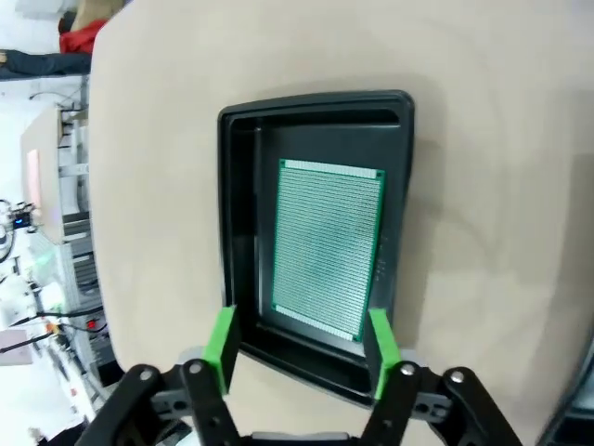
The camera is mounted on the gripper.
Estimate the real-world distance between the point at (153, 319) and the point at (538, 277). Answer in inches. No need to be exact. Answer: 16 in
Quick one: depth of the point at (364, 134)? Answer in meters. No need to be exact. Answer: 0.19 m
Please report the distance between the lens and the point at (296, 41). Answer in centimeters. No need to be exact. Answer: 21 cm
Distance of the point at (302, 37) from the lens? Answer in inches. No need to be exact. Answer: 8 in
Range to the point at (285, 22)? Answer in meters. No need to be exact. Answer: 0.21 m
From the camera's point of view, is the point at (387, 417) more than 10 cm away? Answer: no
